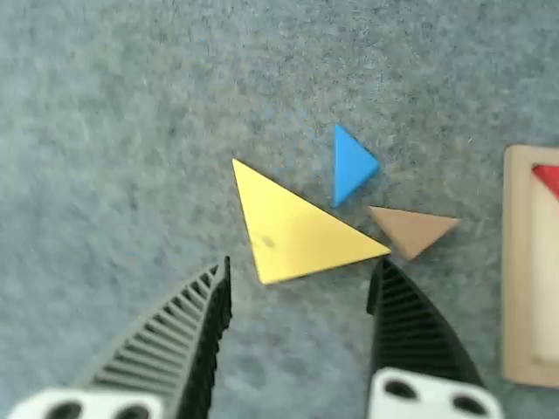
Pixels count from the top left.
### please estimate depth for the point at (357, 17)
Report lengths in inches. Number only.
8.6

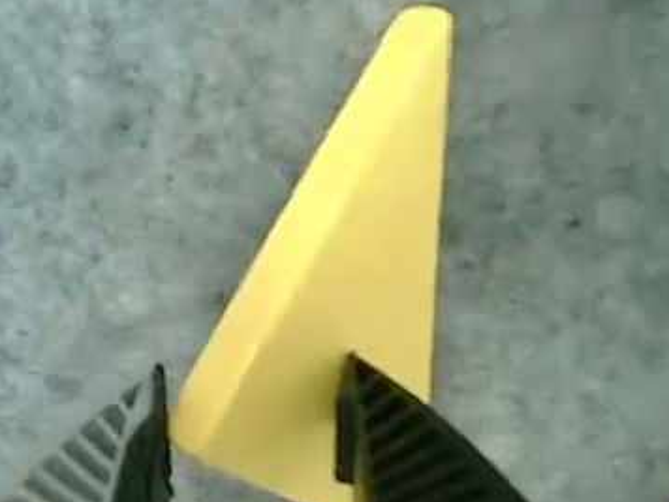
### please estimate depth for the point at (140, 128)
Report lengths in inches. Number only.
4.3

